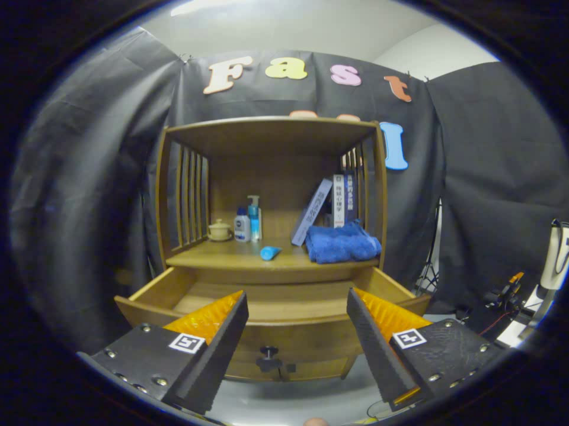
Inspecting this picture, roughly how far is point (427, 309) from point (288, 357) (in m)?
1.335

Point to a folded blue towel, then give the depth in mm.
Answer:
(342,244), 407 mm

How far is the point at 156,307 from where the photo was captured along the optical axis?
294 mm

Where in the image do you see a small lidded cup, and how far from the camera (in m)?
(220, 230), 0.652 m

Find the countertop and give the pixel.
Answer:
(210, 258)

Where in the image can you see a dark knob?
[268, 354]

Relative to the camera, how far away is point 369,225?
20.62 inches

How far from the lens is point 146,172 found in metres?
0.720

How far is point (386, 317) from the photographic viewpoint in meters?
0.089

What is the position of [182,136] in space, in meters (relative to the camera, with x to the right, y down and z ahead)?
(-0.283, -0.242, 0.444)

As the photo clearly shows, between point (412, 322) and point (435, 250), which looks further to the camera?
point (435, 250)

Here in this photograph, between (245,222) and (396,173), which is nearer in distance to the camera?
(245,222)

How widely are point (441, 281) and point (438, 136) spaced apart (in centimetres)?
108.7

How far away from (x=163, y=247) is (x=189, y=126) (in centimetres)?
34.7

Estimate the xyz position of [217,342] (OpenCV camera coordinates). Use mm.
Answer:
(-35, 72, 70)

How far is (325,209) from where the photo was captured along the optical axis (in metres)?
0.701

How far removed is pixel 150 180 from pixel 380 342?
0.965 m

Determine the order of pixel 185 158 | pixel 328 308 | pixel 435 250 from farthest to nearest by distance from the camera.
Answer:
pixel 435 250, pixel 185 158, pixel 328 308

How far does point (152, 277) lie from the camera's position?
73.2cm

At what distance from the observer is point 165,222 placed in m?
0.423

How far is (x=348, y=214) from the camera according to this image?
576mm

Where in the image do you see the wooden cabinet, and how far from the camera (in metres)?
[269,136], 0.505 metres
